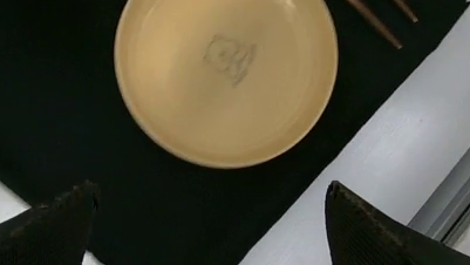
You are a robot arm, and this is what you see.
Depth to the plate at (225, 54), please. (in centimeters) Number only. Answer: 43.4
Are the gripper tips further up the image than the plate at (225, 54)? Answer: no
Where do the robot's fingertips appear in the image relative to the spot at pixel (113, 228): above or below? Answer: above
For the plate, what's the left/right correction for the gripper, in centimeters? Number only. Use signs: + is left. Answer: -0.4
